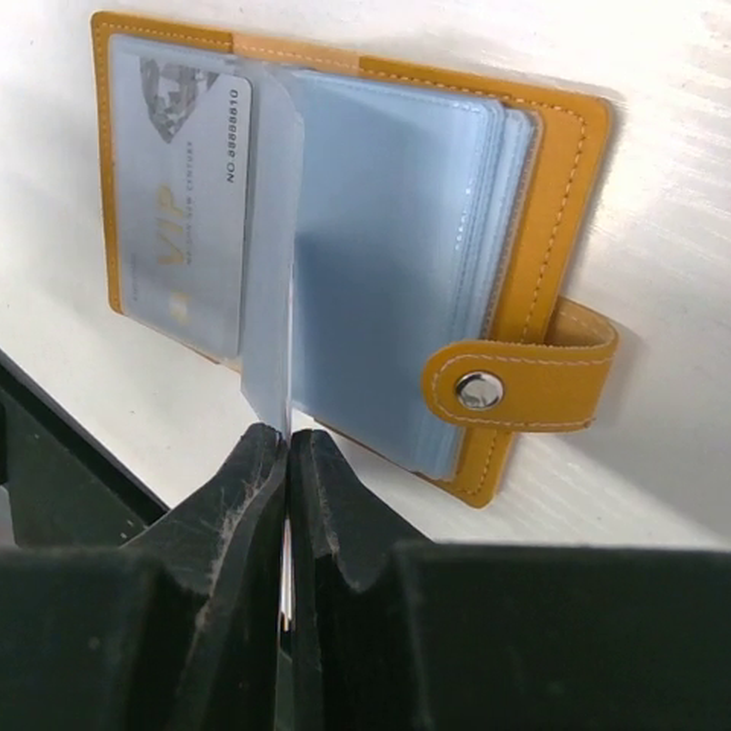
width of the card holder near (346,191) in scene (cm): 9.4
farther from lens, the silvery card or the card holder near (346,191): silvery card
